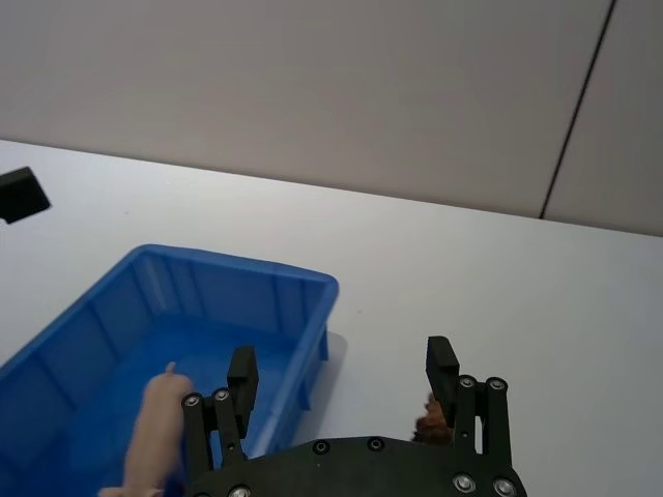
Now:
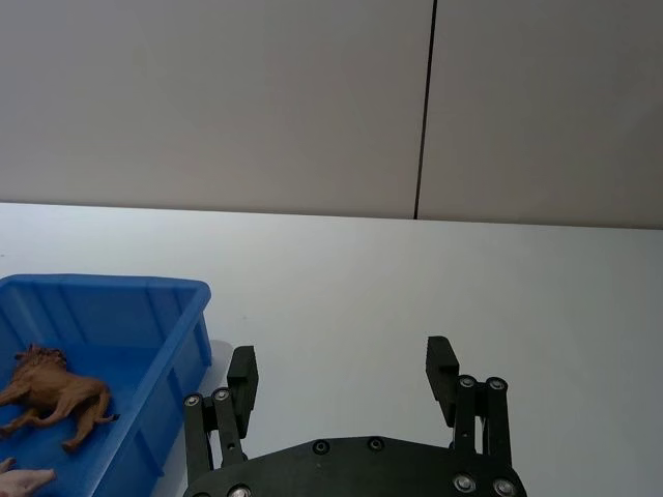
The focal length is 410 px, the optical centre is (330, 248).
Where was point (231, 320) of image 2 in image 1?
[345, 312]
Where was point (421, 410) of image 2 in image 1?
[560, 451]
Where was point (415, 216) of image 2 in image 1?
[542, 215]
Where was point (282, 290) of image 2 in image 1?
[398, 285]
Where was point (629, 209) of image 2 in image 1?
out of view
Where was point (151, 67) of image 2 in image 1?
[280, 33]
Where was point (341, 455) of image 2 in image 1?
on the gripper
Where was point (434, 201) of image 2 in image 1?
[570, 201]
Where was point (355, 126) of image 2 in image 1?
[494, 111]
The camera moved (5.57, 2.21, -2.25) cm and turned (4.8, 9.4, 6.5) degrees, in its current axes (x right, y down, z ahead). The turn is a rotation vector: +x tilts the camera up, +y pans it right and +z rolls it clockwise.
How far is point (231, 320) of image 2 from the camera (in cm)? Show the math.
In image 1: (345, 312)
Lens distortion: small
Without the rotation = (345, 312) rotated by (-4.8, -9.4, -6.5) degrees = (287, 350)
Parallax in x = 287 - 231 = 56 px
Pixels from centre = 287 - 330 = -43 px
Depth = (focal length × move right - pixels from centre × move ahead) / parallax = (410 × 5.57 - (-43) × (-2.25)) / 56 = (2283.7 - 96.75) / 56 = 2186.95 / 56 = 39.1 cm
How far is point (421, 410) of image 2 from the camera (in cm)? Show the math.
In image 1: (560, 451)
Lens distortion: small
Without the rotation = (560, 451) rotated by (-4.8, -9.4, -6.5) degrees = (508, 454)
Parallax in x = 508 - 421 = 87 px
Pixels from centre = 508 - 330 = 178 px
Depth = (focal length × move right - pixels from centre × move ahead) / parallax = (410 × 5.57 - 178 × (-2.25)) / 87 = (2283.7 - (-400.5)) / 87 = 2684.2 / 87 = 30.9 cm
